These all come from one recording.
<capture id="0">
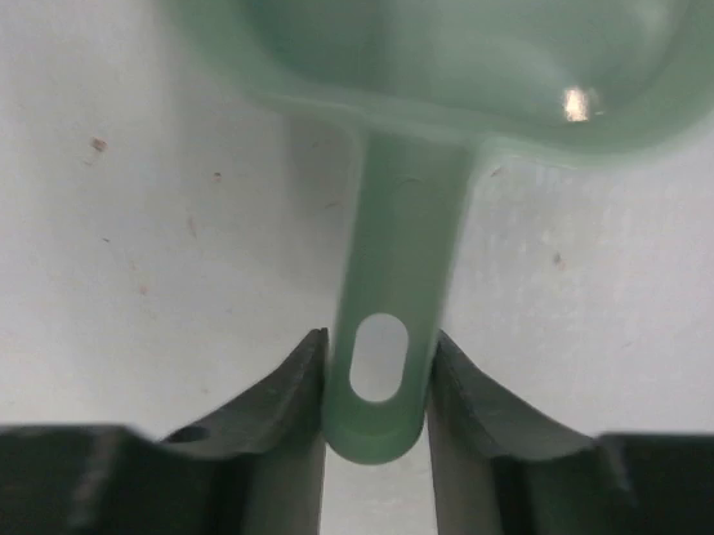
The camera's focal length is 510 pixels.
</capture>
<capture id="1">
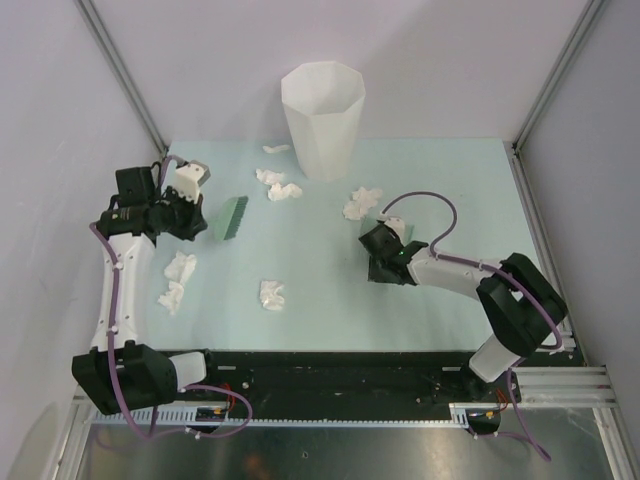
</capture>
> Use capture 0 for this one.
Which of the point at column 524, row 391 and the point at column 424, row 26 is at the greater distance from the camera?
the point at column 524, row 391
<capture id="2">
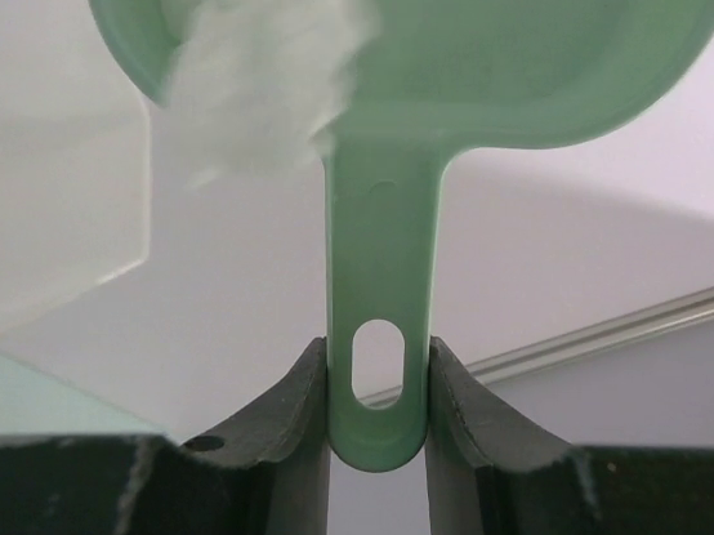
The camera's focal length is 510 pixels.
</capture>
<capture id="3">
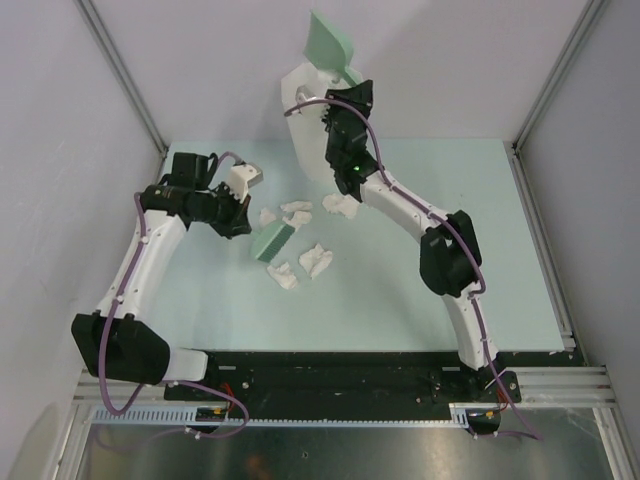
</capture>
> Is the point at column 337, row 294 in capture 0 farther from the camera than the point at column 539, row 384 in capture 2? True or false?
false
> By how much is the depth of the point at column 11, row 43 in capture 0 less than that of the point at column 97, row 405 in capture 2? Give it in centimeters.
41.7 cm
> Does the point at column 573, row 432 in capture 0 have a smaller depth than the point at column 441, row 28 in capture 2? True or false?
true
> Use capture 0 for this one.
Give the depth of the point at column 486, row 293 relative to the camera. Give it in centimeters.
15.3 cm
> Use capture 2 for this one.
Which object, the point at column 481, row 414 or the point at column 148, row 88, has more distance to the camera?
the point at column 148, row 88
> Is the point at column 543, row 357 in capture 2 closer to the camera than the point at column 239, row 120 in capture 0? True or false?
false
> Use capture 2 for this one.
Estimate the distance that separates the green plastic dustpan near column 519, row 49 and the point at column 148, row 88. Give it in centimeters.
8.3 cm
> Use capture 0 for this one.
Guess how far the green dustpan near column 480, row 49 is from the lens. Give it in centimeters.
13.6 cm
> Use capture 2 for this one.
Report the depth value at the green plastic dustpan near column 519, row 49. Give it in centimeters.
11.5 cm
